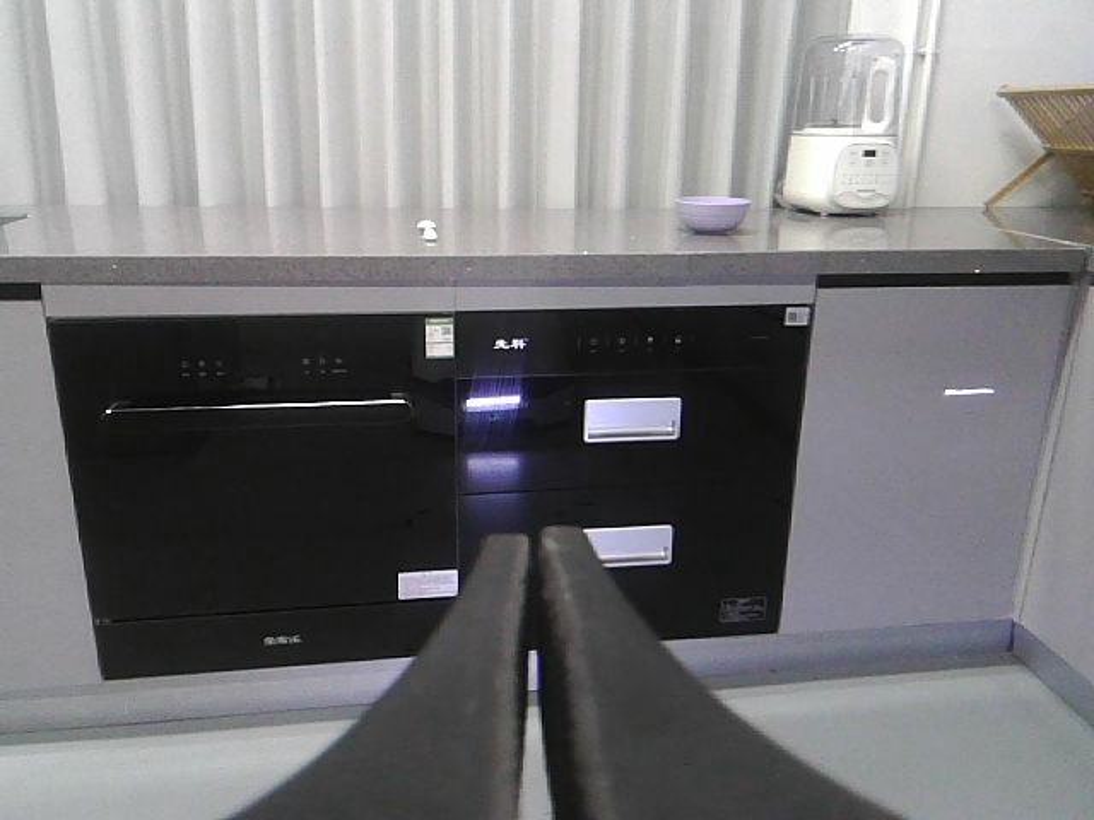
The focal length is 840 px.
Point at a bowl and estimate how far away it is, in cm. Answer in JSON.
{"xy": [711, 210], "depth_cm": 145.5}
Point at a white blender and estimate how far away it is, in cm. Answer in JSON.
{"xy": [843, 128], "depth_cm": 176.7}
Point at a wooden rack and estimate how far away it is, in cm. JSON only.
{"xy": [1053, 137], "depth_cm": 187.2}
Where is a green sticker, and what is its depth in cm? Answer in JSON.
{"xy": [438, 339], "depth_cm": 129.6}
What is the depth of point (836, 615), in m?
1.568
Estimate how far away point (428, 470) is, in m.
1.358
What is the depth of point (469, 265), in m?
1.264
